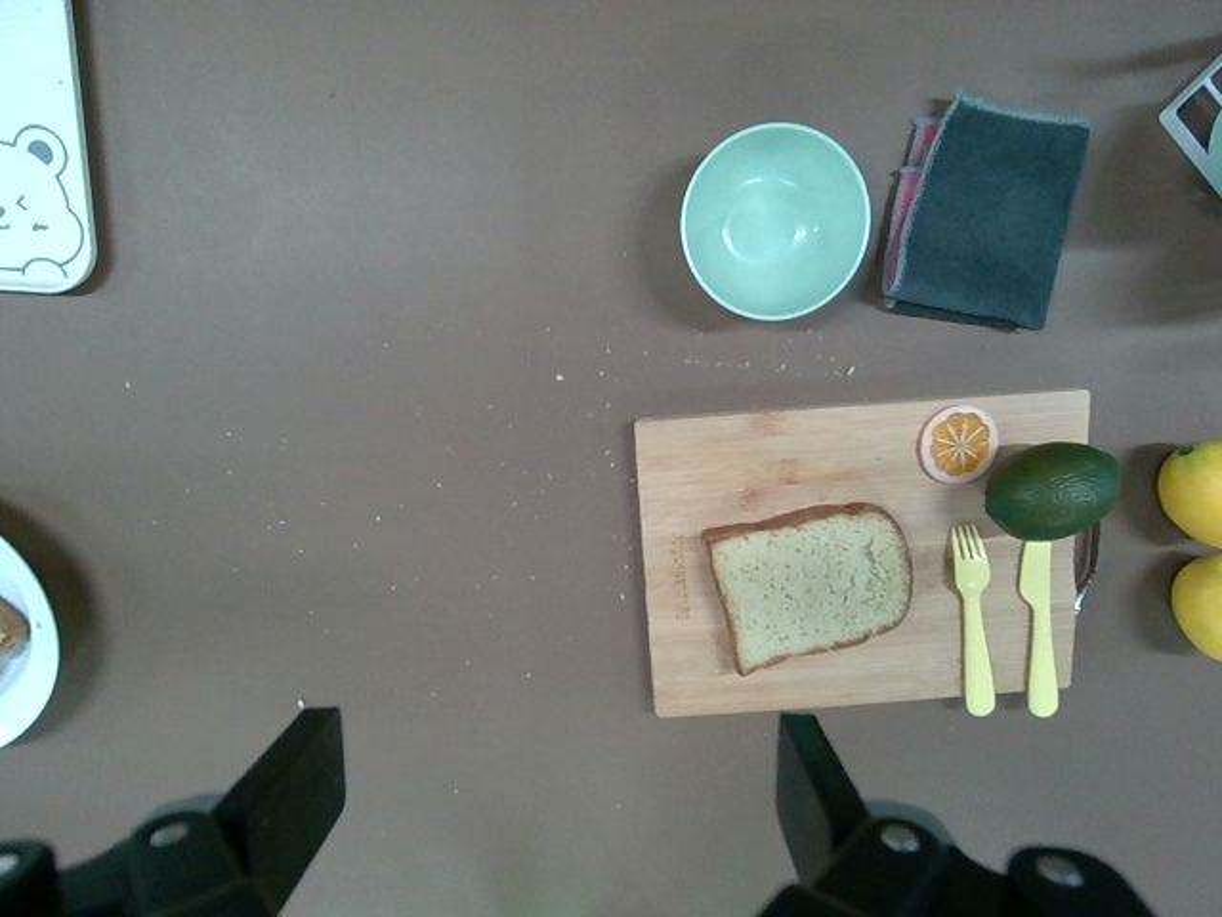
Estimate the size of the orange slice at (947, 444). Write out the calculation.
Real span ≈ 5.8 cm
Endpoints: (919, 444), (999, 444)
Apparent span = 999 − 919 = 80 px
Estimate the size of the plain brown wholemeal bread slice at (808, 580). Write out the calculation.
Real span ≈ 14.1 cm
Endpoints: (723, 602), (910, 555)
Apparent span = √((910 − 723)² + (602 − 555)²) = 193 px
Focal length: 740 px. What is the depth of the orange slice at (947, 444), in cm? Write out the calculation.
Depth = focal length × real span ÷ apparent span = 740 × 5.8 ÷ 80 = 53.6 cm
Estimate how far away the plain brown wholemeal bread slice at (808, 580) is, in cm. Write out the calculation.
Depth = focal length × real span ÷ apparent span = 740 × 14.1 ÷ 193 = 54.1 cm
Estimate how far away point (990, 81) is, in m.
0.499
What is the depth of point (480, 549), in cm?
57.1
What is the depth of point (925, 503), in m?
0.547
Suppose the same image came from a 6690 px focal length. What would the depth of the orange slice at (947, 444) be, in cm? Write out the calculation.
Depth = focal length × real span ÷ apparent span = 6690 × 5.8 ÷ 80 = 485.0 cm
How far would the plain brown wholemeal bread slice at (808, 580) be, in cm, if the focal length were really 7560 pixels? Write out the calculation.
Depth = focal length × real span ÷ apparent span = 7560 × 14.1 ÷ 193 = 552.3 cm
